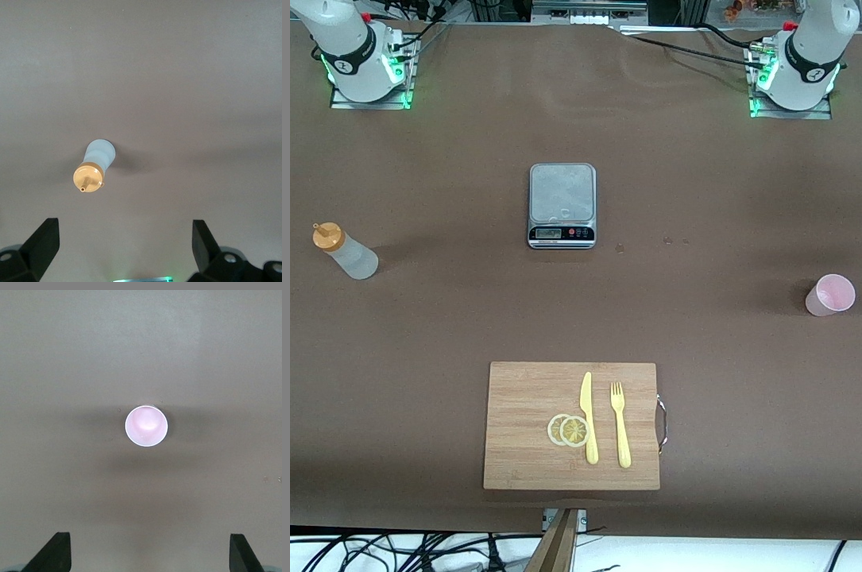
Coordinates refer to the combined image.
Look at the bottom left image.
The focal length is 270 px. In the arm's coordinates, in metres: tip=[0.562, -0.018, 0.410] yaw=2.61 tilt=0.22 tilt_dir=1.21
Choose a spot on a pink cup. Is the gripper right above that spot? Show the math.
Pink cup: at (146, 426)
Spot straight below the gripper: (155, 408)
Offset right in the image ≈ -0.020 m
Offset up in the image ≈ -0.036 m
Image right, in the arm's axes = (cos(yaw), sin(yaw)) = (cos(2.61), sin(2.61)) = (-0.862, 0.507)
Image up, in the arm's axes = (-sin(yaw), cos(yaw)) = (-0.507, -0.862)
Move = offset right × image right + offset up × image up = -0.020 × (-0.862, 0.507) + (-0.036) × (-0.507, -0.862) = (0.035, 0.021) m
New position = tip + move = (0.562, -0.018) + (0.035, 0.021) = (0.597, 0.003) m
Length of the move = √(0.035² + 0.021²) = 0.041 m
Lined up (within 0.02 m)? 0.041 ≥ 0.02, so no
